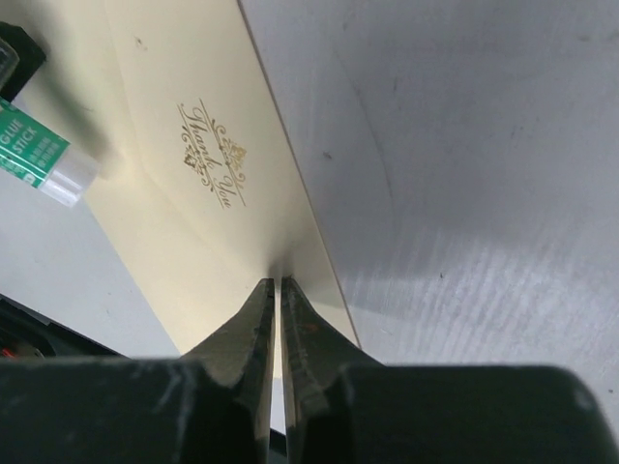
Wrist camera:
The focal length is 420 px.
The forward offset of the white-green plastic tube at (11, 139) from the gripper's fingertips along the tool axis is 2.6 cm.
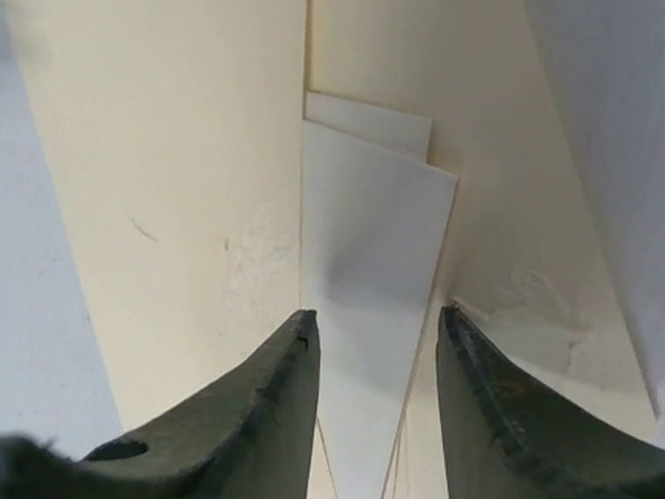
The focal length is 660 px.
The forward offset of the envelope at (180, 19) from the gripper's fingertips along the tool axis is 5.2 cm.
